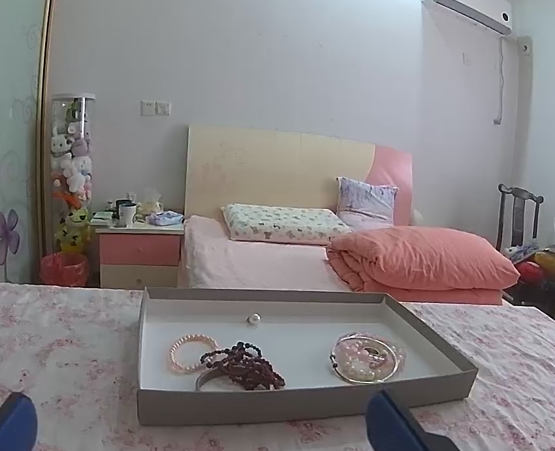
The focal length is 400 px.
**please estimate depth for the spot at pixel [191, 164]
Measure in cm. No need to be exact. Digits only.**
229

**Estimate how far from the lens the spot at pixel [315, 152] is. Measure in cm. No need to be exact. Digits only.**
247

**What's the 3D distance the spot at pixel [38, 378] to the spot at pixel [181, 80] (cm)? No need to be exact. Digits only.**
222

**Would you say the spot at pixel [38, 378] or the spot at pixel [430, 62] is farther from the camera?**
spot at pixel [430, 62]

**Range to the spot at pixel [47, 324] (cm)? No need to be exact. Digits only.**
39

